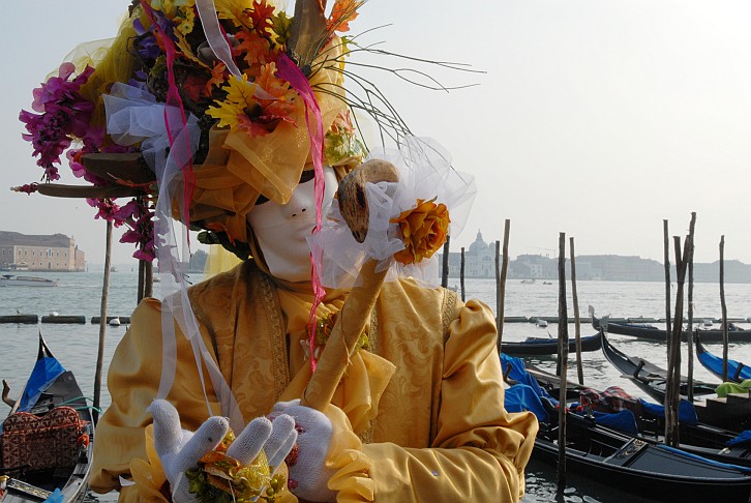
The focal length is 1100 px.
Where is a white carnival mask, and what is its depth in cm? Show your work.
Location: (291, 229)
Endpoints: (271, 273), (326, 166)
Size in pixels = √((326 − 271)² + (273 − 166)²) = 120 px
Real size ≈ 24.1 cm
Distance from the camera = focal length × real size / size in pixels = 1100 × 24.1 / 120 = 220.9 cm
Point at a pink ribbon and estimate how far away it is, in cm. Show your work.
Location: (317, 157)
Endpoints: (282, 52), (317, 365)
Size in pixels = √((317 − 282)² + (365 − 52)²) = 315 px
Real size ≈ 59.0 cm
Distance from the camera = focal length × real size / size in pixels = 1100 × 59.0 / 315 = 206.0 cm
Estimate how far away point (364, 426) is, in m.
2.147
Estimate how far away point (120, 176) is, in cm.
214.9
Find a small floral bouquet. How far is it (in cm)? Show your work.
Location: (399, 219)
Endpoints: (323, 284), (455, 170)
Size in pixels = √((455 − 323)² + (284 − 170)²) = 174 px
Real size ≈ 30.5 cm
Distance from the camera = focal length × real size / size in pixels = 1100 × 30.5 / 174 = 192.8 cm
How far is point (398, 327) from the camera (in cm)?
224.9
